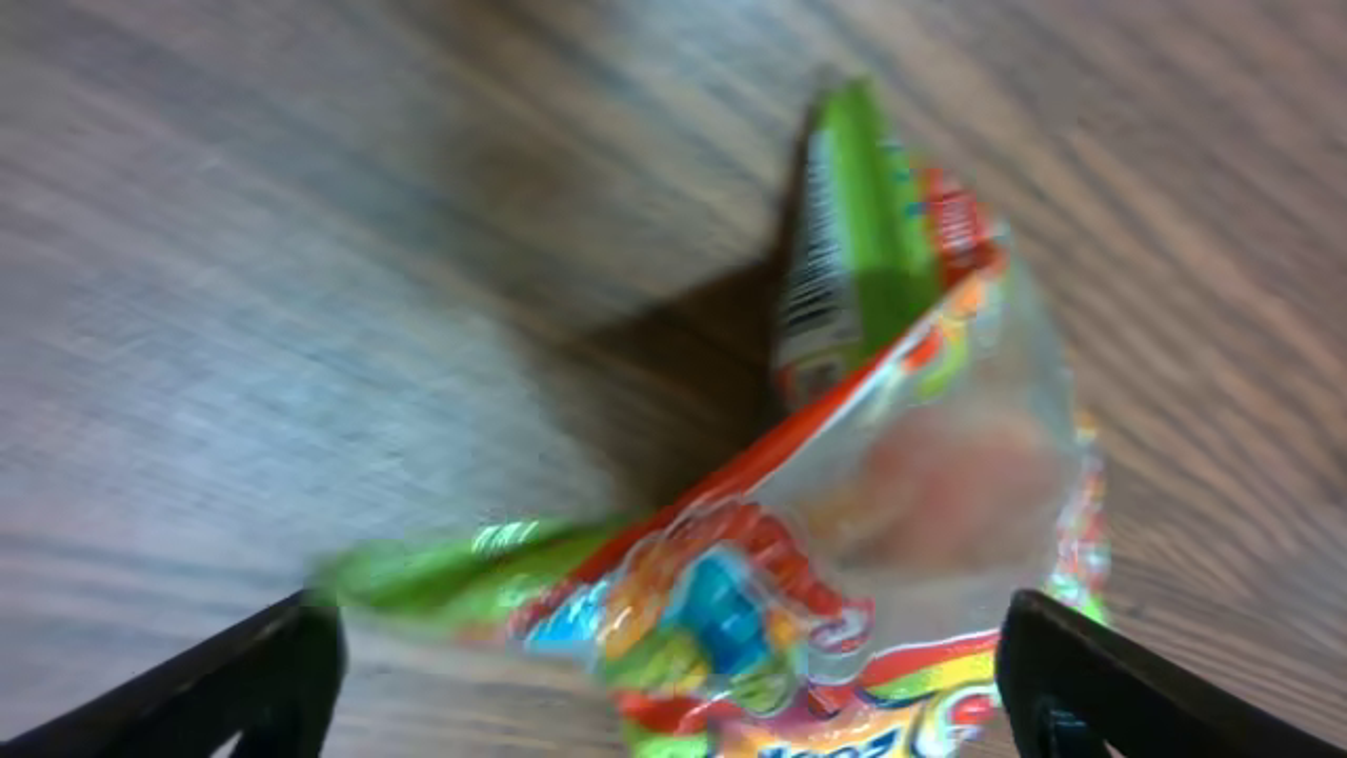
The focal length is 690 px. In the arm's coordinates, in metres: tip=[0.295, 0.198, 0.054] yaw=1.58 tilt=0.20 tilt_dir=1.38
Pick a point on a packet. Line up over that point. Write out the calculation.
Packet: pixel (779, 613)
Spot straight below the gripper: (614, 413)
Gap right in the picture ≈ 0.024 m
Gap up in the picture ≈ -0.019 m
Picture right, in the arm's axes = (cos(yaw), sin(yaw)) = (cos(1.58), sin(1.58)) = (-0.009, 1.000)
Picture up, in the arm's axes = (-sin(yaw), cos(yaw)) = (-1.000, -0.009)
Move = gap right × picture right + gap up × picture up = 0.024 × (-0.009, 1.000) + (-0.019) × (-1.000, -0.009) = (0.019, 0.024) m
New position = tip + move = (0.295, 0.198) + (0.019, 0.024) = (0.314, 0.222) m
Length of the move = √(0.019² + 0.024²) = 0.031 m
Lined up already (within 0.02 m)? 0.031 ≥ 0.02, so no
